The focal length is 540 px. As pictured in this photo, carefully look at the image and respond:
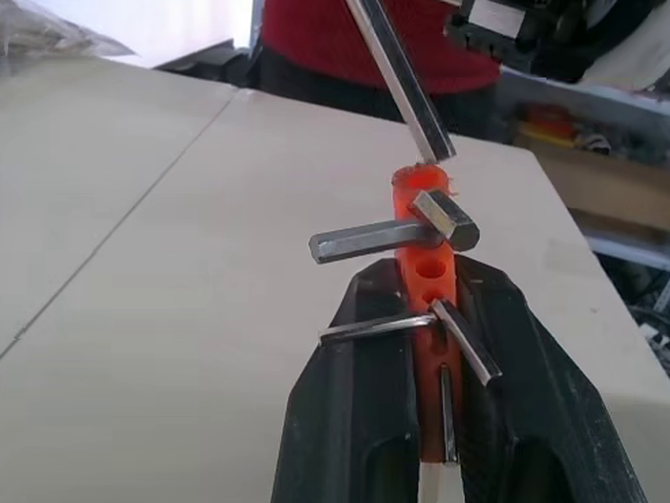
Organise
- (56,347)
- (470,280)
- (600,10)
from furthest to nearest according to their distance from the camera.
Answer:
1. (56,347)
2. (600,10)
3. (470,280)

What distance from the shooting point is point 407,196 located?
8.5 cm

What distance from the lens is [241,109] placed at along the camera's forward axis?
62.9cm

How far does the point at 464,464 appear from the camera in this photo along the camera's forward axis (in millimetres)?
70

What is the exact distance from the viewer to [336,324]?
0.075 metres

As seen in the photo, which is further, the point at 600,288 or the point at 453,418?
the point at 600,288

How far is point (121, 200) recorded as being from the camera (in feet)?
1.327

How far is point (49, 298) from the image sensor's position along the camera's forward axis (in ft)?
1.001

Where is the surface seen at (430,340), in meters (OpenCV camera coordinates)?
(0.013, 0.012, 0.073)

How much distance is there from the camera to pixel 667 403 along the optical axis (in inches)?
12.68

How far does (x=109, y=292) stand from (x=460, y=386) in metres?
0.286

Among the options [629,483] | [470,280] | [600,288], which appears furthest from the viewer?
[600,288]

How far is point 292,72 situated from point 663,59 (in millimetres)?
676

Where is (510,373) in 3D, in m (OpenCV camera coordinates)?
(0.021, 0.015, 0.064)

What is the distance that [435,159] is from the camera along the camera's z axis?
0.091 meters

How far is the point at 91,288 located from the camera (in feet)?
1.044

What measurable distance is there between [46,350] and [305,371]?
0.822ft

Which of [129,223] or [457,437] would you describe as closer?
[457,437]

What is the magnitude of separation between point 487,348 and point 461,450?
14 mm

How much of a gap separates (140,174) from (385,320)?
41.3 centimetres

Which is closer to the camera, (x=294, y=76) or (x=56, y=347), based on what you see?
(x=56, y=347)

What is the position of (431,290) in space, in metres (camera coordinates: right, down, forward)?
(0.014, 0.006, 0.078)
